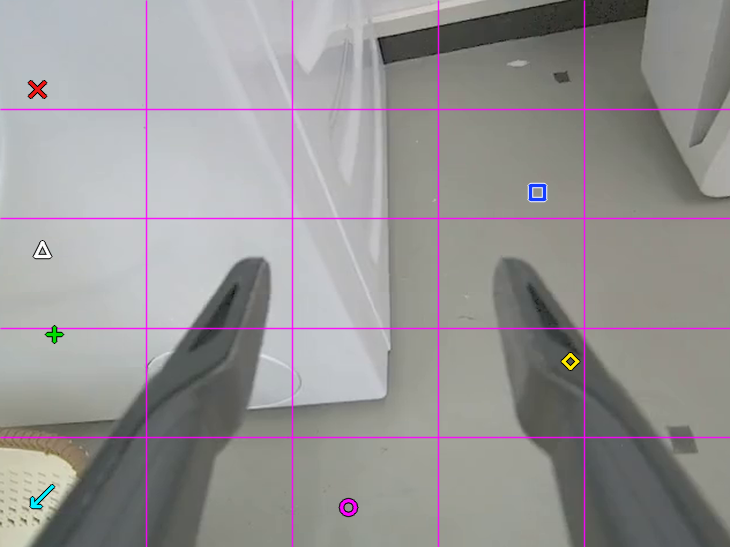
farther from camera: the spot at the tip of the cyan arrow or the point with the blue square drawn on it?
The point with the blue square drawn on it
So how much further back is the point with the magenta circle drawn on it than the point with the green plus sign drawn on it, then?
Around 6.7 centimeters
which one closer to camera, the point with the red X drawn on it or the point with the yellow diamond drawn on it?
The point with the yellow diamond drawn on it
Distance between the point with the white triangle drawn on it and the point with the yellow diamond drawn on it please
Around 30.1 centimeters
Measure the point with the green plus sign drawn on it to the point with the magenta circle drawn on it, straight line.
Around 24.9 centimeters
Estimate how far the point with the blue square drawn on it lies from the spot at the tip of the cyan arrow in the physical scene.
Around 53.8 centimeters
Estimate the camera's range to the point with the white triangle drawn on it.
Around 30.4 centimeters
